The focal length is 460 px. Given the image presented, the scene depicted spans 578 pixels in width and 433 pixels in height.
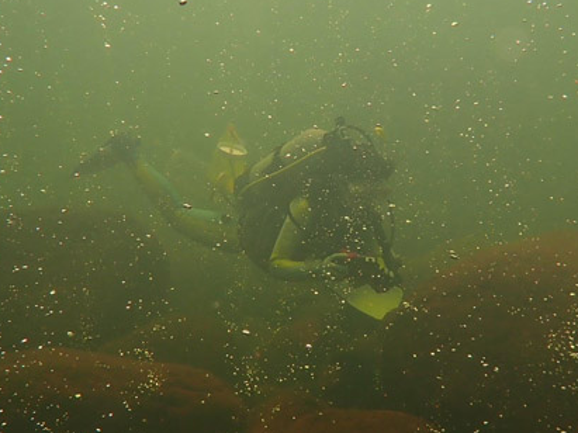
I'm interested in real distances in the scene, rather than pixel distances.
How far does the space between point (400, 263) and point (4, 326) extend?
4.11 m

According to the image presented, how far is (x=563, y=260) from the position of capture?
4.49 meters

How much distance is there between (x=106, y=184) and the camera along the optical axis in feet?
55.3

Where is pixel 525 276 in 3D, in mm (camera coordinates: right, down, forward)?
(2188, 553, 4221)

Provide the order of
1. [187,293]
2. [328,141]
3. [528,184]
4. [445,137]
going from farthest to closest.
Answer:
[445,137] > [528,184] > [187,293] > [328,141]

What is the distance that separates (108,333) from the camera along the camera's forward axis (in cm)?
528

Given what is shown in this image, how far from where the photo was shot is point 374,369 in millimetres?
4255

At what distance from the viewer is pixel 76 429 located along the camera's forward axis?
10.0ft

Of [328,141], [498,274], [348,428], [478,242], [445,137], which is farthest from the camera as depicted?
[445,137]

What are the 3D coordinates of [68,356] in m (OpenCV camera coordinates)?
(-1.72, 1.09, 3.63)

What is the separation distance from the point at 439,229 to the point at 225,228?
265 inches

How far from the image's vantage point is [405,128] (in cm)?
1751

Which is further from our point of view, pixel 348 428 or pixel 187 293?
pixel 187 293

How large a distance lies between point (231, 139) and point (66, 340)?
3.26 m

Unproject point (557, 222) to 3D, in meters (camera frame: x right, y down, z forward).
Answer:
(6.98, 0.16, 11.83)

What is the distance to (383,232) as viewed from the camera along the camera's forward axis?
468 cm

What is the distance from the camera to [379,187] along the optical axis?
512 cm

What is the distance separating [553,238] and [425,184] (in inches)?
377

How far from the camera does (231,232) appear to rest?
262 inches

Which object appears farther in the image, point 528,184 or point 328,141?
point 528,184

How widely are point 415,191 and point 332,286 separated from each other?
389 inches

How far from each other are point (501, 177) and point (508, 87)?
27.0 feet

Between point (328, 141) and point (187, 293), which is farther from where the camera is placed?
point (187, 293)
